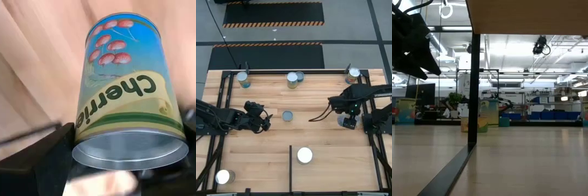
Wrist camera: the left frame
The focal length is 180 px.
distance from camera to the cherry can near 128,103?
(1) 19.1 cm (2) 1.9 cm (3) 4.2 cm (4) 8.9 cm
4
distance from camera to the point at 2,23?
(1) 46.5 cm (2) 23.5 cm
2
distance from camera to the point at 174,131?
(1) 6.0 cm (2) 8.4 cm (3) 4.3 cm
2
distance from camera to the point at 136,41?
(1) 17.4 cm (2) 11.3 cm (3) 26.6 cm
2
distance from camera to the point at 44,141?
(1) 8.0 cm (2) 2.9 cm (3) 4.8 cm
1
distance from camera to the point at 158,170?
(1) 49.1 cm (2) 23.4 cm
2
